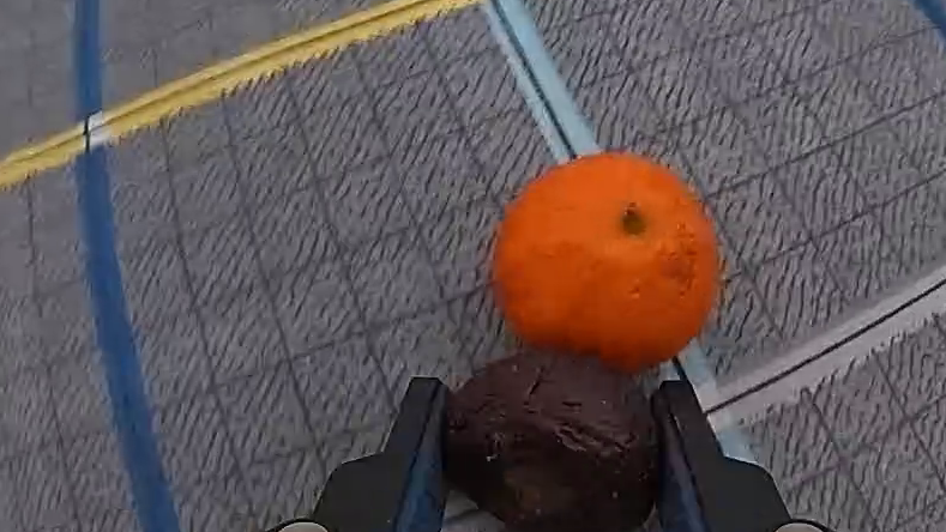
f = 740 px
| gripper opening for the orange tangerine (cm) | 3.8 |
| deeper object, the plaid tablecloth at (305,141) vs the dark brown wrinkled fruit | plaid tablecloth |
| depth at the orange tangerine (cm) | 11.0 |
